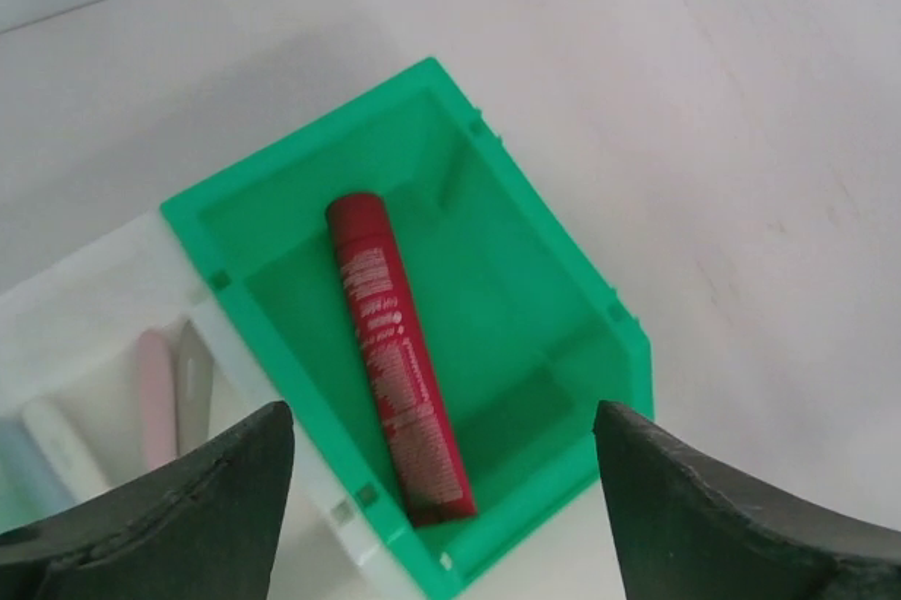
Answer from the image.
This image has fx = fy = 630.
fingertip-to-red tube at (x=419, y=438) lateral offset	1.1 cm to the left
the red tube forward distance from tips along the approach axis	5.1 cm
